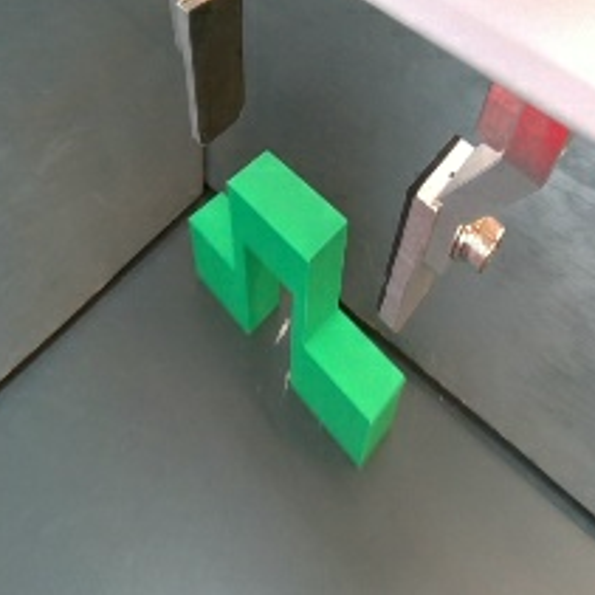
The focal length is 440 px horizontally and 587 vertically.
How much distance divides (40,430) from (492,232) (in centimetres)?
27.5

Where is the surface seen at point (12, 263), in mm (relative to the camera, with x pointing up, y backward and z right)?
(17, -281, -190)

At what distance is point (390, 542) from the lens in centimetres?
25.0

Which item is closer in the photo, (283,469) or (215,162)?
(283,469)

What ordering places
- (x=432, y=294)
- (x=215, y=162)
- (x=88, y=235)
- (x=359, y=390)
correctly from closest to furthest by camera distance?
1. (x=359, y=390)
2. (x=432, y=294)
3. (x=88, y=235)
4. (x=215, y=162)

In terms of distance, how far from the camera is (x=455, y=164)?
4.36 inches

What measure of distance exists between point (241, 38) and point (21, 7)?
226 mm

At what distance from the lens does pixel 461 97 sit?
11.15 inches

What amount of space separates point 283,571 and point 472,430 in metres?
0.135

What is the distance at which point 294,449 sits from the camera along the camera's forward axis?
0.273m

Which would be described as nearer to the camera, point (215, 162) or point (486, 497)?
point (486, 497)

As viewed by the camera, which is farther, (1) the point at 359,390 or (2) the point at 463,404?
(2) the point at 463,404

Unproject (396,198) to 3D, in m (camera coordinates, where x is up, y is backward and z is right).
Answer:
(0.050, -0.299, 0.066)

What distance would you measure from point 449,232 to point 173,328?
0.240 m

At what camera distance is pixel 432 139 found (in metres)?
0.290

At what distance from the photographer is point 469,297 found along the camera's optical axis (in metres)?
0.280

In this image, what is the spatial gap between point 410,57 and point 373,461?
0.198 meters

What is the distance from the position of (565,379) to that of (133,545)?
253mm

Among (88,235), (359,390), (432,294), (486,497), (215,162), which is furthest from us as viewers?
(215,162)

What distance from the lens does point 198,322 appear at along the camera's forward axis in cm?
31.5

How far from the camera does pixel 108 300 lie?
32.1 centimetres

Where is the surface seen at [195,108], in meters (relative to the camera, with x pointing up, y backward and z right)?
(0.051, -0.155, -0.036)

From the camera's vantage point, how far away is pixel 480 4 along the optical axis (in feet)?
0.220
